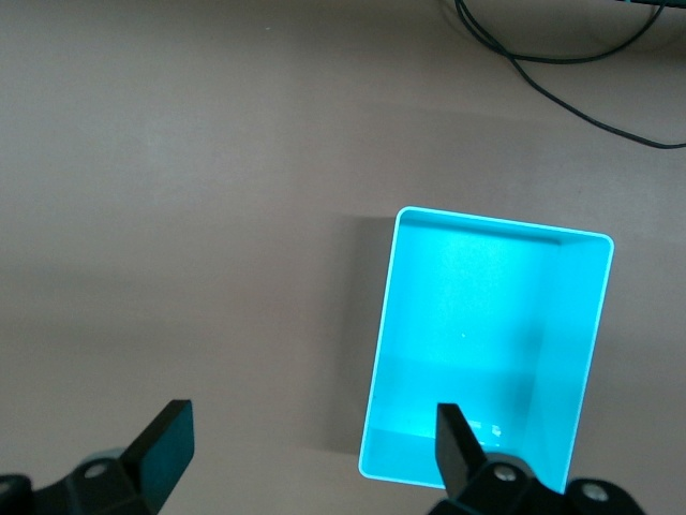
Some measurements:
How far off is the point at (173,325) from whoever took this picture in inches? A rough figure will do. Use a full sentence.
Along the camera's viewing axis, the point at (173,325) is 22 inches out.
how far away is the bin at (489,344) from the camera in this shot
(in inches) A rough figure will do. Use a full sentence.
Seen from the camera, the bin at (489,344) lies at a depth of 22 inches.
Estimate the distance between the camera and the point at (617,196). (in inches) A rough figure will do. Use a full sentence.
From the viewpoint of this photo, the point at (617,196) is 21 inches away.
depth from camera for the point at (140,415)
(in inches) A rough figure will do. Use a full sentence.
The distance between the lens and the point at (140,415) is 23 inches.
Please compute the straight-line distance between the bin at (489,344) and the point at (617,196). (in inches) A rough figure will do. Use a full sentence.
The distance separating the bin at (489,344) and the point at (617,196) is roughly 10 inches.
